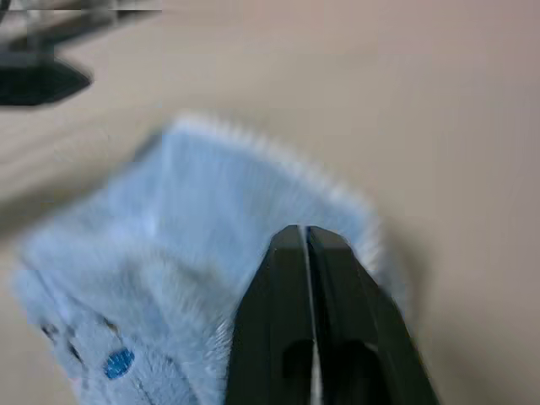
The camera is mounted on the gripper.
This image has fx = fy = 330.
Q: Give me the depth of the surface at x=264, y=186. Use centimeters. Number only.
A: 14.1
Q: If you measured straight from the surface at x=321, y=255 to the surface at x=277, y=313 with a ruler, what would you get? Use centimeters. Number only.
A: 1.9
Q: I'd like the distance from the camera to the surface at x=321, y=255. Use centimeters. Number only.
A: 7.4
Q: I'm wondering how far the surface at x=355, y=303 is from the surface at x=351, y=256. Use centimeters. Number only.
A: 1.4
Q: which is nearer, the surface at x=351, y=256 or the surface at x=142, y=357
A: surface at x=351, y=256
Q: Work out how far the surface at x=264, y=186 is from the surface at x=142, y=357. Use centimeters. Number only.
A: 7.7
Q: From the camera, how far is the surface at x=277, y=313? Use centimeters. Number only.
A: 6.1
